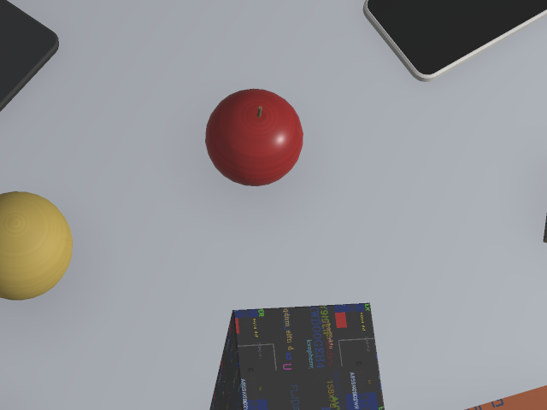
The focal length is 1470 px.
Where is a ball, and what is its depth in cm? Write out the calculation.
Position in the image: (32, 245)
Edge pixels: (36, 195), (36, 296)
Size in pixels = 296 − 195 = 101 px
Real size ≈ 6.2 cm
Distance from the camera = focal length × real size / size in pixels = 1470 × 6.2 / 101 = 90.2 cm
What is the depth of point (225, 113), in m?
0.937
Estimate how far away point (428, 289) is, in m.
0.957
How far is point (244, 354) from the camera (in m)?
0.709
